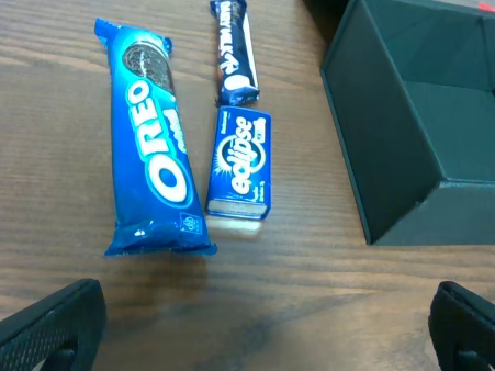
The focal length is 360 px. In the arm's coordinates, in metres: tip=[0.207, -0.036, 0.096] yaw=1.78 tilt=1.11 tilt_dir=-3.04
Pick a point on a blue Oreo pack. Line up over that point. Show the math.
Blue Oreo pack: pixel (160, 224)
Where the gripper would land: (215, 365)
Gap right in the image ≈ -0.038 m
Gap up in the image ≈ 0.057 m
Image right, in the arm's axes = (cos(yaw), sin(yaw)) = (cos(1.78), sin(1.78)) = (-0.208, 0.978)
Image up, in the arm's axes = (-sin(yaw), cos(yaw)) = (-0.978, -0.208)
Move = gap right × image right + gap up × image up = -0.038 × (-0.208, 0.978) + 0.057 × (-0.978, -0.208) = (-0.048, -0.049) m
Target = tip + move = (0.207, -0.036) + (-0.048, -0.049) = (0.159, -0.085) m
Distance to move = √((-0.048)² + (-0.049)²) = 0.069 m
Lined up before the move (within 0.02 m)? 0.069 ≥ 0.02, so no
